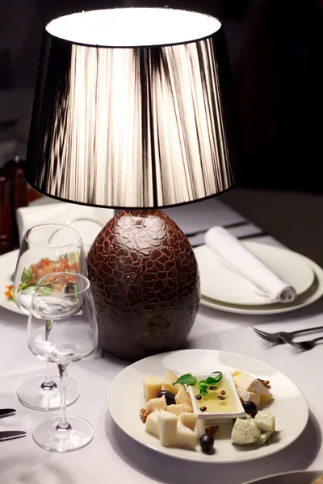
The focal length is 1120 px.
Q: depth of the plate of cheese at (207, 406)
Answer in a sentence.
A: I'd estimate 1.42 m.
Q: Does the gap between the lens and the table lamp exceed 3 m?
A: no
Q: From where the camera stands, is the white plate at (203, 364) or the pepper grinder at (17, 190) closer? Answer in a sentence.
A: The white plate is closest.
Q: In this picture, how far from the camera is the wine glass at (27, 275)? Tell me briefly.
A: Approximately 1.48 m.
